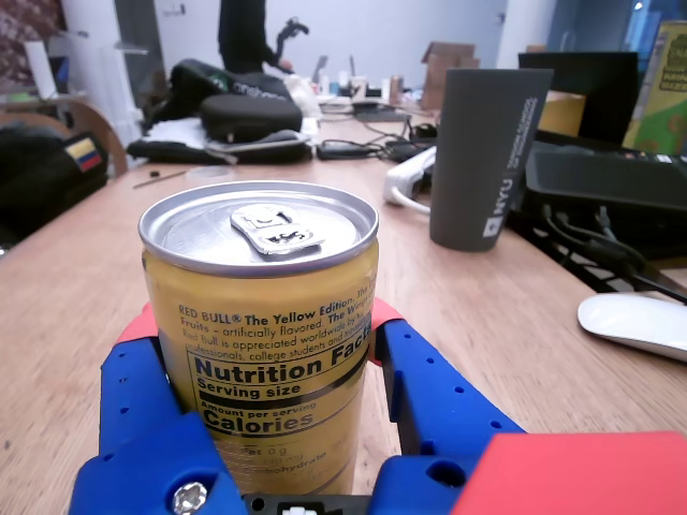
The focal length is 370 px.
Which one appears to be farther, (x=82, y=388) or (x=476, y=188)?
(x=476, y=188)

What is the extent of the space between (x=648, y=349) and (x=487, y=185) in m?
0.154

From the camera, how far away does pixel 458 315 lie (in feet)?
0.814

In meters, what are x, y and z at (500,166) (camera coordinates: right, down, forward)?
(0.145, -0.089, 0.289)

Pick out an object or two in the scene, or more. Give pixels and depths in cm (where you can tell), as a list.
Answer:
- yellow can (263,323)
- white mouse (639,323)
- grey tumbler (488,161): 28.8 cm

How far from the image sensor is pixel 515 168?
0.294 metres

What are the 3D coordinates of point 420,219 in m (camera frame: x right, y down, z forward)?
(0.117, -0.068, 0.407)

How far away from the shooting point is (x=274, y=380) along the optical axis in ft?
0.282

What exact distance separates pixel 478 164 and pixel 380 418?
0.718 ft

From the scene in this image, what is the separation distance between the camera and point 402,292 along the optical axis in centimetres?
27.5

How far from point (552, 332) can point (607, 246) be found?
12.5 cm

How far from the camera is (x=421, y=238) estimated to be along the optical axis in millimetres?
359

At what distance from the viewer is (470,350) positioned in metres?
0.218

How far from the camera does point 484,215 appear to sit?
1.023 feet

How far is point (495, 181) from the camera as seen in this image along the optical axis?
0.296 m

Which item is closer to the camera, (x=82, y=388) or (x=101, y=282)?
(x=82, y=388)
